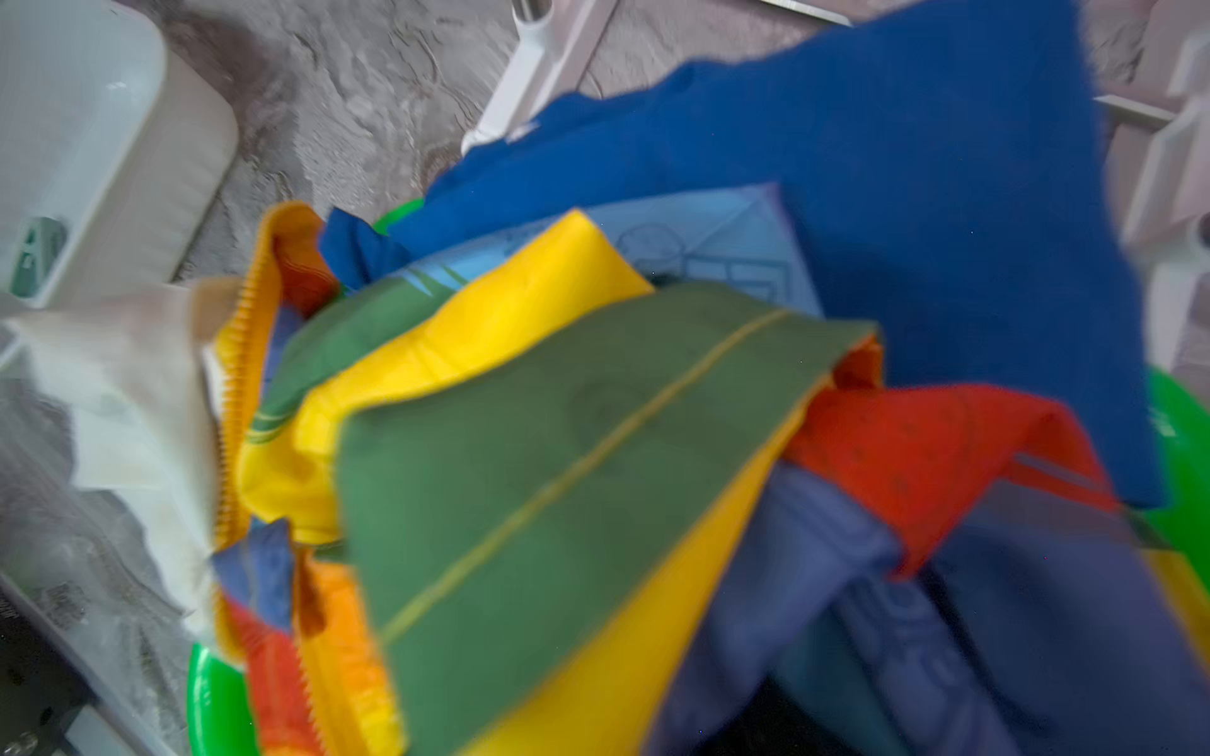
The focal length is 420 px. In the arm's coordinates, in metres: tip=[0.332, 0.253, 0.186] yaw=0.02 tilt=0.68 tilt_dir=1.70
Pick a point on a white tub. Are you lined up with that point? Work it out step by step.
White tub: at (115, 177)
Spot straight below the gripper: (632, 523)
Error right in the image ≈ -0.315 m
Error up in the image ≈ 0.191 m
Image right, in the arm's axes = (cos(yaw), sin(yaw)) = (cos(0.02), sin(0.02)) = (1.000, 0.020)
Image up, in the arm's axes = (-sin(yaw), cos(yaw)) = (-0.020, 1.000)
Move = error right × image right + error up × image up = -0.315 × (1.000, 0.020) + 0.191 × (-0.020, 1.000) = (-0.319, 0.185) m
Target = tip + move = (0.332, 0.253) + (-0.319, 0.185) = (0.013, 0.438) m
Distance to move = √((-0.319)² + 0.185²) = 0.369 m
Lined up (within 0.02 m)? 0.369 ≥ 0.02, so no
